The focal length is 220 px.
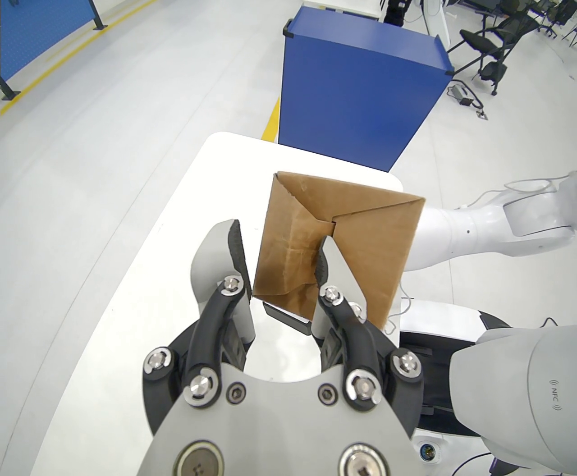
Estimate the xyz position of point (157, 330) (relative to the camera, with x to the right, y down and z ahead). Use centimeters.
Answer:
(-24.3, 17.1, 41.4)

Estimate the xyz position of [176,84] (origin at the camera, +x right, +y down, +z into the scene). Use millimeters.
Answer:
(-937, -1424, 1853)

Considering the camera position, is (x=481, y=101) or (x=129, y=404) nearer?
(x=129, y=404)

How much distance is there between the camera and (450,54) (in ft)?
8.066

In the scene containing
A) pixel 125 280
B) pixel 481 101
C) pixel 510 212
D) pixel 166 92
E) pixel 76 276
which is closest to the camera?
pixel 510 212

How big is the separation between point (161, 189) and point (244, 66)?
160.1 cm

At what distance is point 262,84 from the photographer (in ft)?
6.355

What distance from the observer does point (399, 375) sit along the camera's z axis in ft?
0.225

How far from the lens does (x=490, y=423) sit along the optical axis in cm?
31.6

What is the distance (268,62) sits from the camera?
210.6 cm

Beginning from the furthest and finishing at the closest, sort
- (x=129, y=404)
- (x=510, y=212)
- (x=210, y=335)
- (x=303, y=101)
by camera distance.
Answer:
(x=303, y=101)
(x=129, y=404)
(x=510, y=212)
(x=210, y=335)

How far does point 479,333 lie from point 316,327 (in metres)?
1.049

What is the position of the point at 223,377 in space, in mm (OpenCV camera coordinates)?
(-17, 40, 63)

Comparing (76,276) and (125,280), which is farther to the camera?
(76,276)

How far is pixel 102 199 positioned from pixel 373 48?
5.333 feet

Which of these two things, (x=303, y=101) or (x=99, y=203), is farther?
(x=99, y=203)

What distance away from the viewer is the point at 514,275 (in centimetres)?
127.6

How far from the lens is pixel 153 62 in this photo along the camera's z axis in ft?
6.501

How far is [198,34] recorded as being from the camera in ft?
7.425

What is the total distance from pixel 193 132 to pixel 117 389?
1.711 m

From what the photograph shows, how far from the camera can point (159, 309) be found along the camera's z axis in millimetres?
431

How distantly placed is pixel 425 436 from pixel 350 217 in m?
0.897

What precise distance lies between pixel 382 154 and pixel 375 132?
13.5cm
